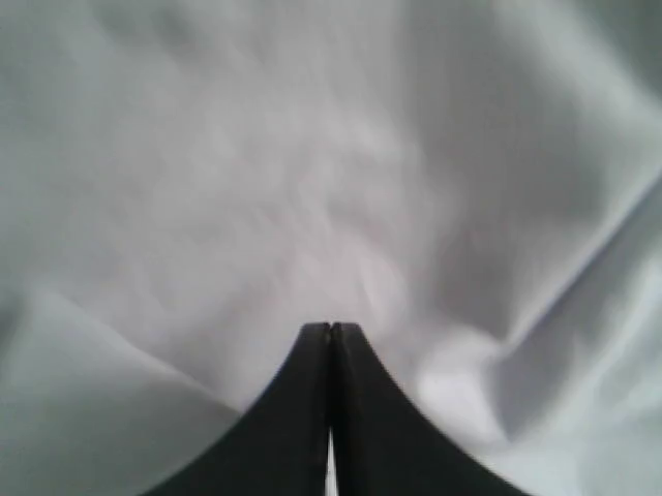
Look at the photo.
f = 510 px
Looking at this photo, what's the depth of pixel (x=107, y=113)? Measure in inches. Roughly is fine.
Pixel (x=107, y=113) sits about 6 inches away.
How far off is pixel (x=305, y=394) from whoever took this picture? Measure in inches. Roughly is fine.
Pixel (x=305, y=394) sits about 3 inches away.
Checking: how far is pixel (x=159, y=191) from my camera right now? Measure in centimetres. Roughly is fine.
Roughly 15 centimetres from the viewpoint.
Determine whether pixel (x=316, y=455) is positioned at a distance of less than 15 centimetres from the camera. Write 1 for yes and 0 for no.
1
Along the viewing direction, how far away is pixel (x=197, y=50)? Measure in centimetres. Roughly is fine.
Pixel (x=197, y=50) sits about 15 centimetres away.
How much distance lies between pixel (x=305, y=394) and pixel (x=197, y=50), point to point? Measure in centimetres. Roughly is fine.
approx 10 centimetres
